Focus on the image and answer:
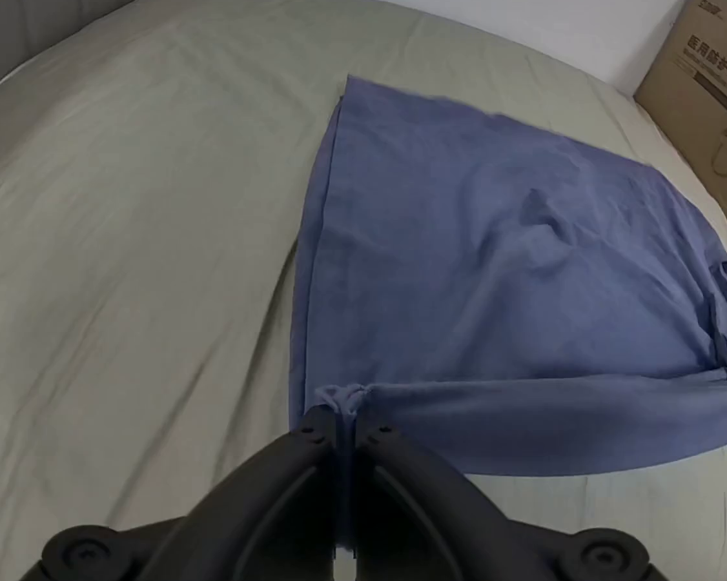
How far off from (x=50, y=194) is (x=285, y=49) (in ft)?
1.220

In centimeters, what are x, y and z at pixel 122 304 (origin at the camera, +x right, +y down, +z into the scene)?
(-15.2, 1.2, 20.1)

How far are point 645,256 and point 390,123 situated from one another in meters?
0.319

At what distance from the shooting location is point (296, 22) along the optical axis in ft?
1.682

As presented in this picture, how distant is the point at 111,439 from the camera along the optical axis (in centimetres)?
15.9

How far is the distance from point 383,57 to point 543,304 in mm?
441

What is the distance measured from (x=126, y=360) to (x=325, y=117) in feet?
0.982

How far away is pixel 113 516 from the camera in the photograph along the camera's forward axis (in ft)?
0.451

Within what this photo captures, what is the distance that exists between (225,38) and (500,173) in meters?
0.440

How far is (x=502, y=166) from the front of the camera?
13.77 inches

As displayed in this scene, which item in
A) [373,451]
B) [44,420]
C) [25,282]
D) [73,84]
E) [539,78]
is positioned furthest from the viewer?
[539,78]

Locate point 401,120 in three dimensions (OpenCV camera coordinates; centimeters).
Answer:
(4.2, -18.0, 36.1)

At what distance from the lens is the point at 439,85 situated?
46.5 cm

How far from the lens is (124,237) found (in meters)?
0.225

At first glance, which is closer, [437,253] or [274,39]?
[437,253]

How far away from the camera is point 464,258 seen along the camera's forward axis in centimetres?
27.4

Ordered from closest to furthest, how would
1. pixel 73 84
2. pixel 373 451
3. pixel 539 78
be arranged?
1. pixel 373 451
2. pixel 73 84
3. pixel 539 78

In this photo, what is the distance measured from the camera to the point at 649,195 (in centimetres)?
40.6

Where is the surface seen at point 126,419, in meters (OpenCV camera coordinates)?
(-0.128, 0.074, 0.167)

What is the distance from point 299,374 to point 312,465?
0.130 m

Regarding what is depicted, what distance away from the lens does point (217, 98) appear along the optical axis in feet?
1.105

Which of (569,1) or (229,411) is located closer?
(229,411)

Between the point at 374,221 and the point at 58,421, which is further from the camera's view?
the point at 374,221
